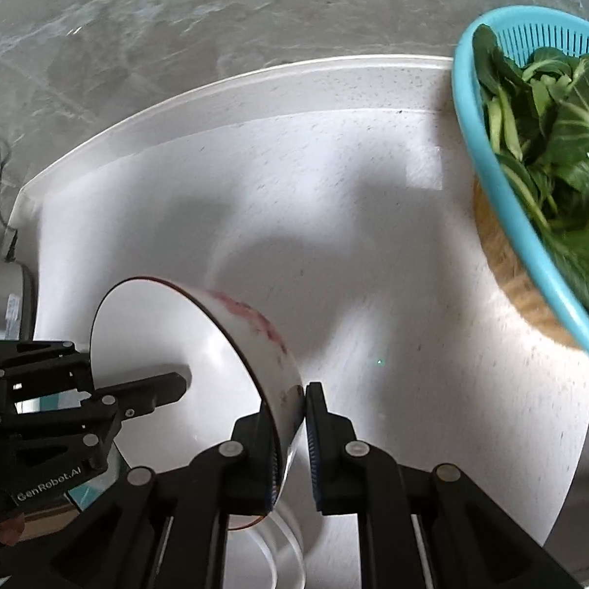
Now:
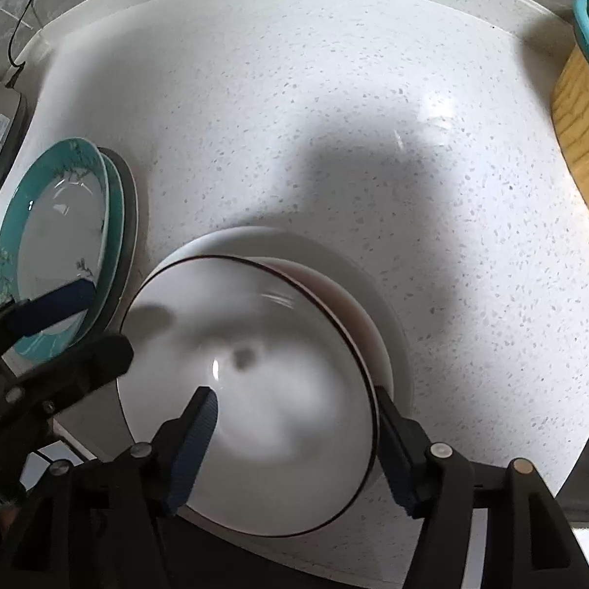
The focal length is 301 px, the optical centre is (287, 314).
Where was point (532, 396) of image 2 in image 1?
hidden
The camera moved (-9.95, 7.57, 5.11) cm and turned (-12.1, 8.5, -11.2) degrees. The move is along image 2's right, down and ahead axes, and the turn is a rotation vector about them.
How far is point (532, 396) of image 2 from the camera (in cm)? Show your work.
Match in image 1: hidden, so can't triangulate
Depth ≈ 16.7 cm
